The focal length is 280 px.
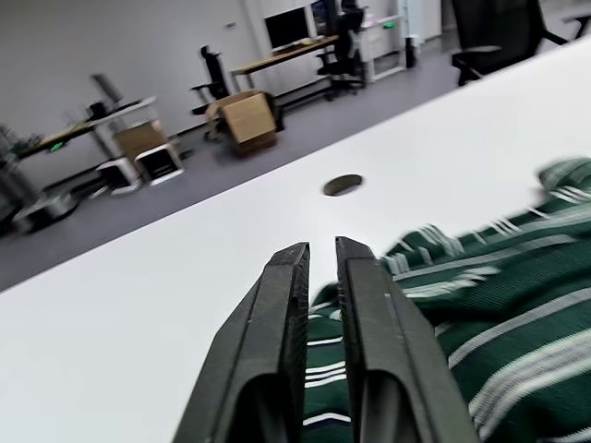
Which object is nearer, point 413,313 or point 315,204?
point 413,313

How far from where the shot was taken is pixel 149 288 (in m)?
0.322

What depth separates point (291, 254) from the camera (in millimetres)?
84

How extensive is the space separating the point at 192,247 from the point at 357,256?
1.081ft

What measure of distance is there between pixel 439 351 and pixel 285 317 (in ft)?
0.105

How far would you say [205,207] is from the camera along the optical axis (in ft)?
1.475

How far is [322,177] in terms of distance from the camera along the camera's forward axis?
0.420 metres

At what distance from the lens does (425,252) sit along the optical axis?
226 mm

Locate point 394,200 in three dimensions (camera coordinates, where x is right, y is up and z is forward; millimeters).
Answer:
(107, 44, 329)

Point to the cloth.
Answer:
(498,323)

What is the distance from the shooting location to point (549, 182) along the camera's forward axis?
25.5 cm

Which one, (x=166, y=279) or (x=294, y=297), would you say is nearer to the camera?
(x=294, y=297)

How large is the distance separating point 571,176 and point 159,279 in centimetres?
42.9

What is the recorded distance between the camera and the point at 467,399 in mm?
129

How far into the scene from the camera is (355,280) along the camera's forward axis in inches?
2.73

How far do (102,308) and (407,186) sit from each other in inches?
15.12

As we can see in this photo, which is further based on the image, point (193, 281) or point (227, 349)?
point (193, 281)

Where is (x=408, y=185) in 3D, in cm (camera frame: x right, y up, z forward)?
(12.9, 6.6, 34.6)
